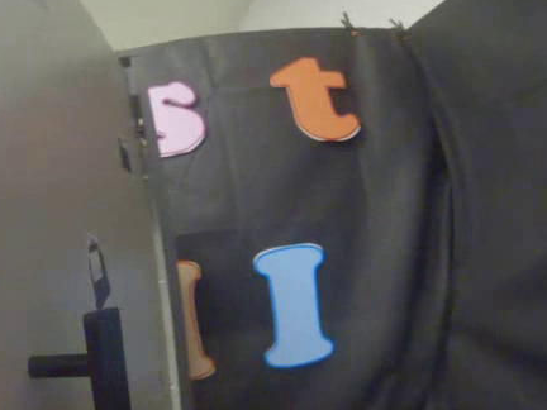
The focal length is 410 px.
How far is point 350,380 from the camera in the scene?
828mm

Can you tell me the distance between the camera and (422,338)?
2.730 feet

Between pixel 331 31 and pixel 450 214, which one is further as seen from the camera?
pixel 331 31

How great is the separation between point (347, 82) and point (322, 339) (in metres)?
0.66

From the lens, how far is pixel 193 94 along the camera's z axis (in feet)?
3.11

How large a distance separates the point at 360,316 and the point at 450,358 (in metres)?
0.25

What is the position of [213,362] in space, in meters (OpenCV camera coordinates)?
(-0.119, 0.392, 0.841)

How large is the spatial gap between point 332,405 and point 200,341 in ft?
1.14

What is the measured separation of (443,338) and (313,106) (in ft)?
2.08

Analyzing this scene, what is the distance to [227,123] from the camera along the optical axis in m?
0.93

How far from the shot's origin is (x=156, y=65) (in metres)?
0.97

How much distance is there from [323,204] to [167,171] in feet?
1.15

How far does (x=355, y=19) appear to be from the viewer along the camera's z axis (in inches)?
42.80

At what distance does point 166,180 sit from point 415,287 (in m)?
0.60

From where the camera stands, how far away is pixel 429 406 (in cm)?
82.2

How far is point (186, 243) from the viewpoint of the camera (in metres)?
0.89

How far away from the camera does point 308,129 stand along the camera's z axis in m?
0.92

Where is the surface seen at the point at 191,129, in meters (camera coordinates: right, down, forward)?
(-0.173, -0.198, 0.925)

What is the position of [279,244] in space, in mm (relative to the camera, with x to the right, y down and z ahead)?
(12, 95, 882)

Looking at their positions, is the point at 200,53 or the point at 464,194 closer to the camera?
the point at 464,194
